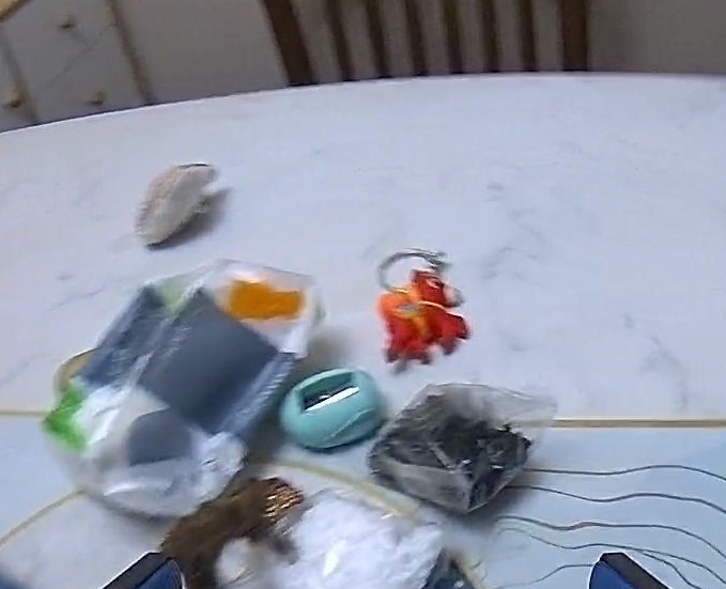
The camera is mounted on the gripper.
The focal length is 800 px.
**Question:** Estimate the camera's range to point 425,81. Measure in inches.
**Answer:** about 21.6 inches

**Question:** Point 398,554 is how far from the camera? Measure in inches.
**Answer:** about 10.0 inches

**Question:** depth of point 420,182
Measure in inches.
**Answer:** about 17.9 inches

